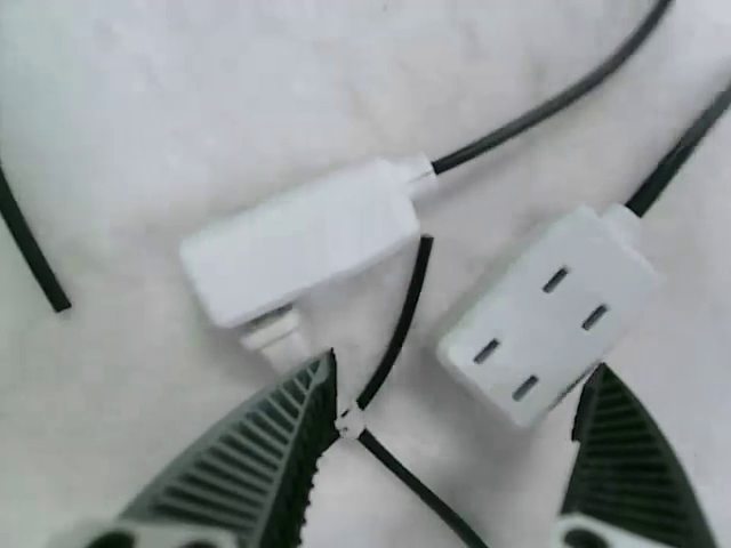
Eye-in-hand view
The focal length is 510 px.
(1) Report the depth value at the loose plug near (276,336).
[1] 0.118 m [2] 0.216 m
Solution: 1
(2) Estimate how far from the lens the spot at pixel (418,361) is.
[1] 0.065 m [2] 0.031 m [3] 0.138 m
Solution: 3
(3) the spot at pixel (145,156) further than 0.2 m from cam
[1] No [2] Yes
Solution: 1
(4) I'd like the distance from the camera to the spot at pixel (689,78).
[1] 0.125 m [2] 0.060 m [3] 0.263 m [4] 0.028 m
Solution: 1
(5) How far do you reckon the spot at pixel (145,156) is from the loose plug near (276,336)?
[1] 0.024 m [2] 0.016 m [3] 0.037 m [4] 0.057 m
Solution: 4
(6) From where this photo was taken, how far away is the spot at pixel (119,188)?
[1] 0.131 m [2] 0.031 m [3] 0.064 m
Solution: 1
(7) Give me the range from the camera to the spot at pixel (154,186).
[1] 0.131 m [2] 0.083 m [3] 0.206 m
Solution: 1
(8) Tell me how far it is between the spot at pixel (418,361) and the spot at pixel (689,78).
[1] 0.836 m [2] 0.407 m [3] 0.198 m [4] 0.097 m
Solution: 4
